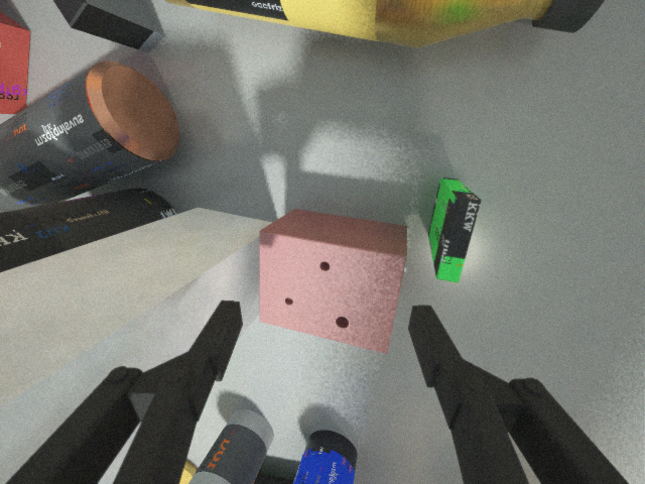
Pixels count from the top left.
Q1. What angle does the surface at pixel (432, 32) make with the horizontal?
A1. 75 degrees.

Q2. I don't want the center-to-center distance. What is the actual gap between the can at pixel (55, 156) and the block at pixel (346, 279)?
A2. 7.7 centimeters.

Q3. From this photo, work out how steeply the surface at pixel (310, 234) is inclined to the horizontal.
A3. 89 degrees.

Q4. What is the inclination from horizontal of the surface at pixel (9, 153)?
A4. 2 degrees.

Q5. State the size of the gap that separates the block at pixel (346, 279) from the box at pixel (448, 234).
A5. 1.2 centimeters.

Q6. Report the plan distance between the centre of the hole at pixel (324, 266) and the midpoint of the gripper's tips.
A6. 1.0 centimeters.

